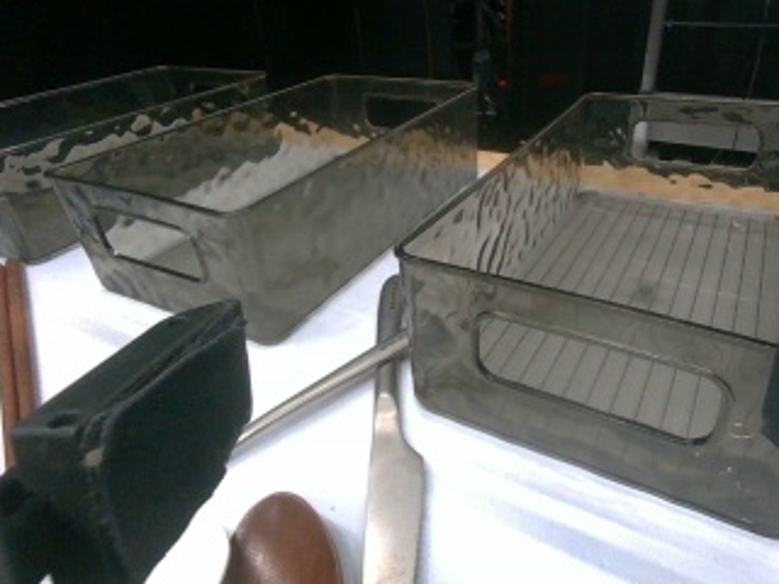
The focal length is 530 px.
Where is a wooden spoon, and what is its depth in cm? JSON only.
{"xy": [283, 546], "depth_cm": 16.4}
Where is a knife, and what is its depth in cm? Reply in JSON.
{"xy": [398, 463], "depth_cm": 20.3}
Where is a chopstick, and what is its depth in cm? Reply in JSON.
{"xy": [6, 273], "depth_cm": 34.1}
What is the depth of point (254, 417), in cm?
23.6
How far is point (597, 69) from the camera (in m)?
1.69
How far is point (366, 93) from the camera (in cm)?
47.0
